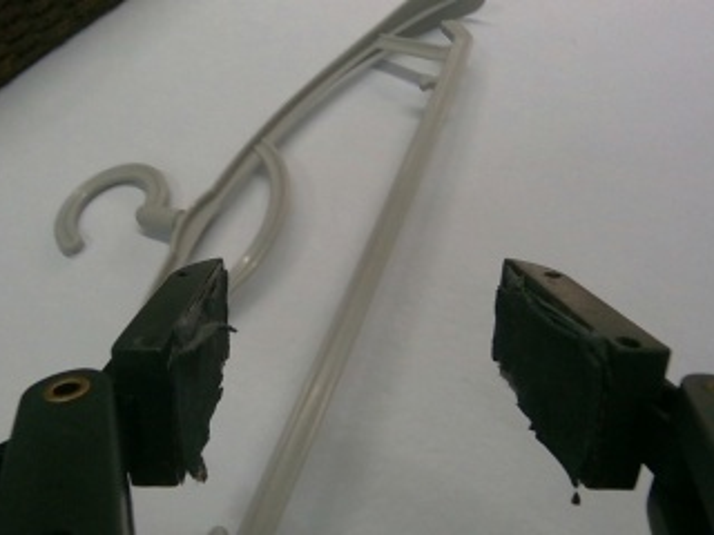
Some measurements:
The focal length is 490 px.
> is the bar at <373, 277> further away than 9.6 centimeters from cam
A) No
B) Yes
B) Yes
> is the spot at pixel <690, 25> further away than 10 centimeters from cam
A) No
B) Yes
B) Yes
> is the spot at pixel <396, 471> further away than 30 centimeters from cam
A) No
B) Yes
A) No
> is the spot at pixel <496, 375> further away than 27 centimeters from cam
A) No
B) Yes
A) No
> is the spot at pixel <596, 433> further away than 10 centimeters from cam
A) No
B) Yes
A) No
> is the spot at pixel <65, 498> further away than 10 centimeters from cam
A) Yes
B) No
B) No
